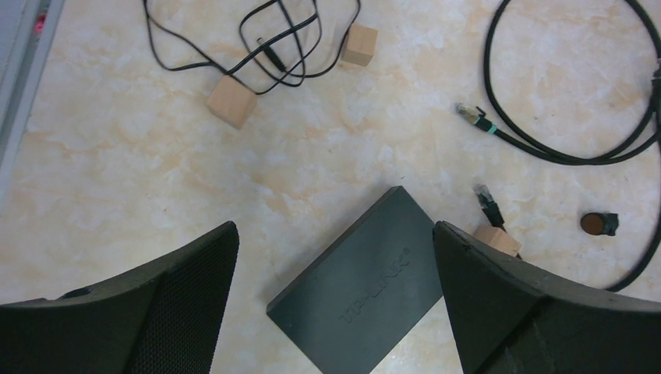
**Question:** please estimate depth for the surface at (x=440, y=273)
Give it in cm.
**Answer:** The camera is 13.9 cm from the surface at (x=440, y=273).

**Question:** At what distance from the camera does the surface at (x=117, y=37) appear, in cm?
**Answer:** It's 28.7 cm away.

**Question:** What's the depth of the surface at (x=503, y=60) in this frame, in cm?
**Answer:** Its depth is about 35.3 cm.

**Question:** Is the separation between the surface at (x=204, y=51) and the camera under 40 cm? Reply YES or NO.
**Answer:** YES

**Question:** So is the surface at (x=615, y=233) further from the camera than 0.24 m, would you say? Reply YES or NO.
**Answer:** YES

